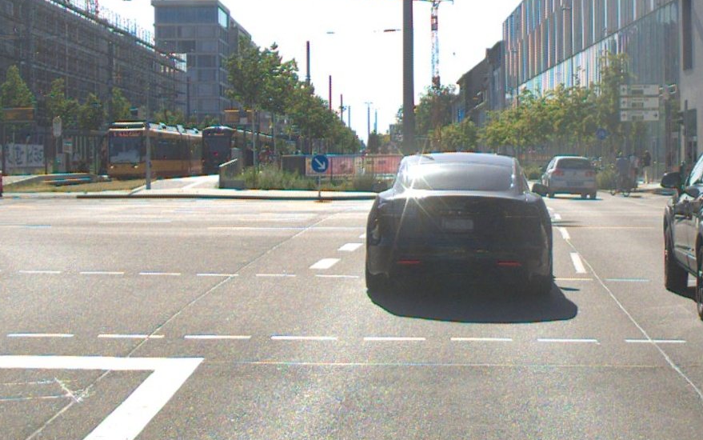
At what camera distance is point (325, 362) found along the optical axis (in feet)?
31.0

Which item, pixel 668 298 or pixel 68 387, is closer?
pixel 68 387

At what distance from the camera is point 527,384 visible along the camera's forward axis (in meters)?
8.53

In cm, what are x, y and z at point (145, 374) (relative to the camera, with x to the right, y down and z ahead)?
(-140, 101, 906)

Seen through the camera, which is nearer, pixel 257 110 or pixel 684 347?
pixel 684 347

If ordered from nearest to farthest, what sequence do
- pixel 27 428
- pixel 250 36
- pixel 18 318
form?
pixel 27 428, pixel 18 318, pixel 250 36

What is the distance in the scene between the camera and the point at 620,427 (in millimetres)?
7293

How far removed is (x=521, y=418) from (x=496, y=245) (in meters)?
5.18

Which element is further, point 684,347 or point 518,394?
point 684,347

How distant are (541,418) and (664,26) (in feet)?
209

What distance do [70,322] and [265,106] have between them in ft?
173

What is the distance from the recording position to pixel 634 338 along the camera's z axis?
10.5m

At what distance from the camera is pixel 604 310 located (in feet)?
40.4

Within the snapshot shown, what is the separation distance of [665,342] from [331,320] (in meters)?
2.98

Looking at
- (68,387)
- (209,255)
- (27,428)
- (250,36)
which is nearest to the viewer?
(27,428)

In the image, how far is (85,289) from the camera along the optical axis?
14.0 meters

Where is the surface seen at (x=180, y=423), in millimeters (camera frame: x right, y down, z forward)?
(-968, 1099, 7485)

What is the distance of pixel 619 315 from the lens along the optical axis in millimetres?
11943

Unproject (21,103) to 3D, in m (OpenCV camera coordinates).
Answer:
(-18.75, -6.37, 74.73)

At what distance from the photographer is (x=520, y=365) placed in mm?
9253

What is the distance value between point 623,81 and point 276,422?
57979mm

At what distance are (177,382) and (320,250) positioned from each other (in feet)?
34.9

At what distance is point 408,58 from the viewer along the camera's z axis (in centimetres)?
4801
